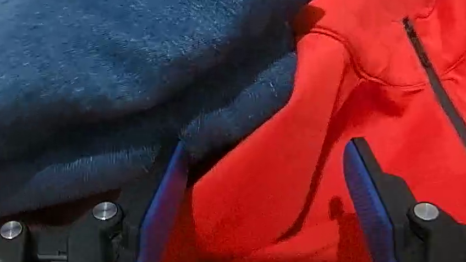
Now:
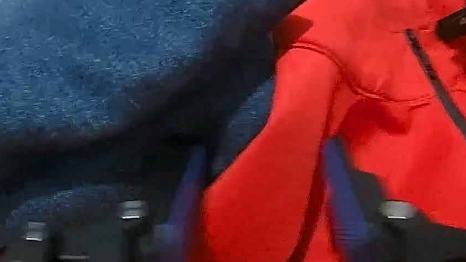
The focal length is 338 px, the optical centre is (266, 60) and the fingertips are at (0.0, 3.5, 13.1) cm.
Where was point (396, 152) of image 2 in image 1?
[389, 134]
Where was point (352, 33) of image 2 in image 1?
[358, 19]
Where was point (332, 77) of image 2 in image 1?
[340, 61]
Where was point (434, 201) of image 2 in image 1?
[420, 182]
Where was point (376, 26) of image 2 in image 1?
[379, 13]
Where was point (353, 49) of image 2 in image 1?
[358, 35]
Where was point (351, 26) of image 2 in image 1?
[358, 12]
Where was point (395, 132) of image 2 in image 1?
[391, 115]
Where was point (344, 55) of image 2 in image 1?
[350, 40]
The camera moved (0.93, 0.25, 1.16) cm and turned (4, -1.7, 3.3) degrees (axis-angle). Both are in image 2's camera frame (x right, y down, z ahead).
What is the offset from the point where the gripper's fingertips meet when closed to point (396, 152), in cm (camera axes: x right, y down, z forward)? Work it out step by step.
In image 1: (389, 134)
Lens distortion: too large to triangulate
Depth ≈ 17.4 cm
Right of the camera ≈ 7.3 cm
Down from the camera ≈ 5.2 cm
From the fingertips = (right, down, depth) − fingertips = (7.3, 5.2, 17.4) − (0.0, 3.5, 13.1) = (7.3, 1.7, 4.3) cm
Would closing now pinch that exact spot? no
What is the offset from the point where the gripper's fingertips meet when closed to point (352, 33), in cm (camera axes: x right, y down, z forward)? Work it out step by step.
In image 1: (358, 19)
Lens distortion: small
With the camera's turn undone = (358, 19) rotated by (-4, 1.7, -3.3) degrees = (366, 37)
Shift in x = 366 − 352 = 14 px
Pixels from centre = 366 − 266 = 100 px
Depth = (focal length × move right − pixels from centre × move ahead) ÷ shift = (338 × 0.93 − 100 × 1.16) ÷ 14 = (314.34 − 116) ÷ 14 = 198.34 ÷ 14 = 14.2 cm
Right of the camera = (x − centre x) × depth ÷ focal length = (352 − 266) × 14.2 ÷ 338 = 3.6 cm
Down from the camera = (y − centre y) × depth ÷ focal length = (33 − 60) × 14.2 ÷ 338 = -1.1 cm
From the fingertips = (right, down, depth) − fingertips = (3.6, -1.1, 14.2) − (0.0, 3.5, 13.1) = (3.6, -4.6, 1.1) cm
Would closing now pinch that exact spot? no
